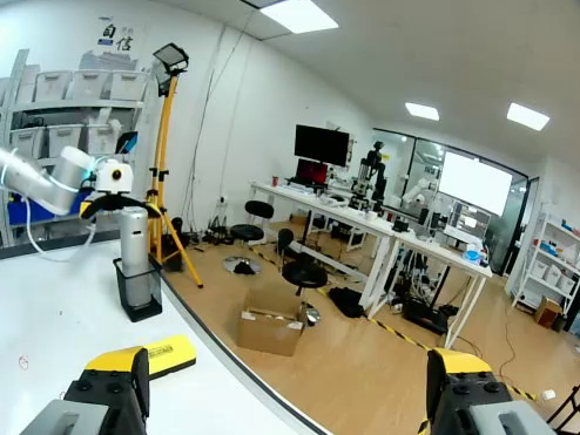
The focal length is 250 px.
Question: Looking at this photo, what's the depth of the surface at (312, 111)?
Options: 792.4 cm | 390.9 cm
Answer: 390.9 cm

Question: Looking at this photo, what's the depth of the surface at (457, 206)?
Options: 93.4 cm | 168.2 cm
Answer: 168.2 cm

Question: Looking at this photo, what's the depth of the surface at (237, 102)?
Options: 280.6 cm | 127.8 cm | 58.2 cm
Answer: 280.6 cm

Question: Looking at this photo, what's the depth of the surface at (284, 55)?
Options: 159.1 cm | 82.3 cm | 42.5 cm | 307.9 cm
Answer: 307.9 cm

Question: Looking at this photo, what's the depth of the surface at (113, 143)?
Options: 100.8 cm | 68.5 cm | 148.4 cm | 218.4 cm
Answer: 148.4 cm

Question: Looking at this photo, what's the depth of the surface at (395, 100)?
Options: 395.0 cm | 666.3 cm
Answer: 395.0 cm

